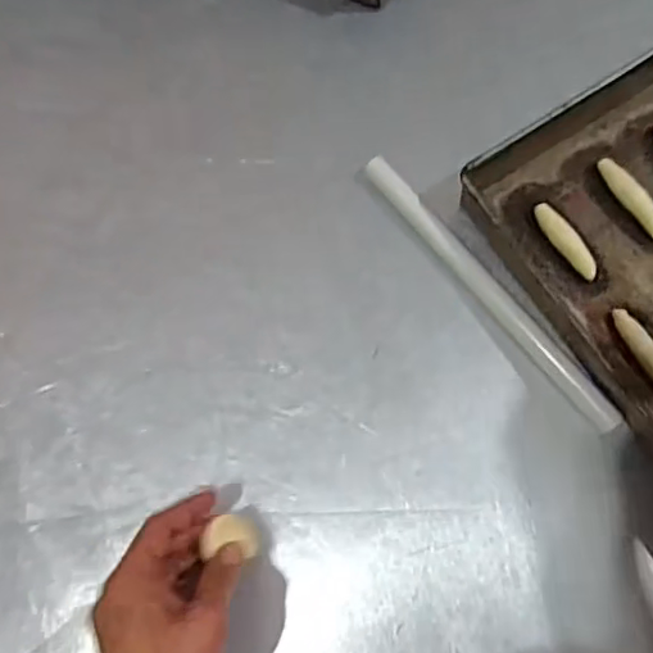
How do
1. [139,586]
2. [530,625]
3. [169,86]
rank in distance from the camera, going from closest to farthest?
[139,586], [530,625], [169,86]

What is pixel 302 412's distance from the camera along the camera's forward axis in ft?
1.89

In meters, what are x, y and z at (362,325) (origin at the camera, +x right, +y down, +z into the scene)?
(0.029, -0.001, 0.586)

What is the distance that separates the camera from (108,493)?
57.5 cm

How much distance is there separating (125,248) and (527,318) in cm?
33.0

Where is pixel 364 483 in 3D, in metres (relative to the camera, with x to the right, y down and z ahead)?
(0.029, 0.117, 0.558)

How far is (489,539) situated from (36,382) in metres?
0.37

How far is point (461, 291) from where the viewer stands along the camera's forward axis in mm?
586

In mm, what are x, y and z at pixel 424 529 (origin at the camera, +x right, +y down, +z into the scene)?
(72, 149, 546)

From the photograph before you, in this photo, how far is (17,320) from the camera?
2.027 ft

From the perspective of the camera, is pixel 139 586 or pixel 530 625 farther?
pixel 530 625

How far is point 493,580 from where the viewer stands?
531mm

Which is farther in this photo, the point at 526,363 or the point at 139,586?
the point at 526,363

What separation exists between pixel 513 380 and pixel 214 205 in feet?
0.93

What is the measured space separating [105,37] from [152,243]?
19.7 centimetres

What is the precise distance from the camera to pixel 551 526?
0.54 meters

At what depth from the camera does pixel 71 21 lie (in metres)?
0.68

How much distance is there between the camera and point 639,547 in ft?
1.73

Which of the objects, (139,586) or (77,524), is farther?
(77,524)

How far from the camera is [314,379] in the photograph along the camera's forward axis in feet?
1.91

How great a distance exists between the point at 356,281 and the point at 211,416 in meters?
0.15

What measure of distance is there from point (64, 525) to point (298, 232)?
284 mm

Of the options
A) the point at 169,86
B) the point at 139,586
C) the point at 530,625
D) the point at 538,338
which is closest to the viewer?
the point at 139,586
